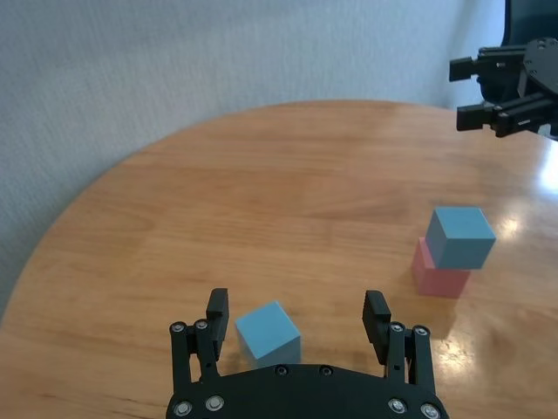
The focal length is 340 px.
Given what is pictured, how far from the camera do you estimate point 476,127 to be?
26.3 centimetres

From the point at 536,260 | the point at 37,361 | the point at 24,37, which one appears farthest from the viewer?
the point at 24,37

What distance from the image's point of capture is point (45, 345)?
236 mm

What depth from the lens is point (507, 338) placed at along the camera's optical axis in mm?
221

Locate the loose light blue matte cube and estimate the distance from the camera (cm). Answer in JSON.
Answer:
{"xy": [268, 332], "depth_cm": 20.0}

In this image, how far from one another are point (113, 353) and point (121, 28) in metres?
0.354

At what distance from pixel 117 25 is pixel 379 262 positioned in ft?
1.250

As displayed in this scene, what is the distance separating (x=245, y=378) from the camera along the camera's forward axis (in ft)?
0.364

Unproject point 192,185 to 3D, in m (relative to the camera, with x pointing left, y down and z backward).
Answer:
(0.093, -0.031, -0.385)

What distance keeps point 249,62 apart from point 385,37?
0.521 m

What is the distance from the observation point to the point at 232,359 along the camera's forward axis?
221 mm

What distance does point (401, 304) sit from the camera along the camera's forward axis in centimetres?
24.6

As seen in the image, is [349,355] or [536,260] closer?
[349,355]

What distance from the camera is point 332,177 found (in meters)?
0.380

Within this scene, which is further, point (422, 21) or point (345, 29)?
point (422, 21)

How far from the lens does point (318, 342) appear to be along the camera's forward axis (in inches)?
8.90

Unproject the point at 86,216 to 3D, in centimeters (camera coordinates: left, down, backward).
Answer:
(19.5, 0.3, -35.2)

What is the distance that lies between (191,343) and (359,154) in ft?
1.094
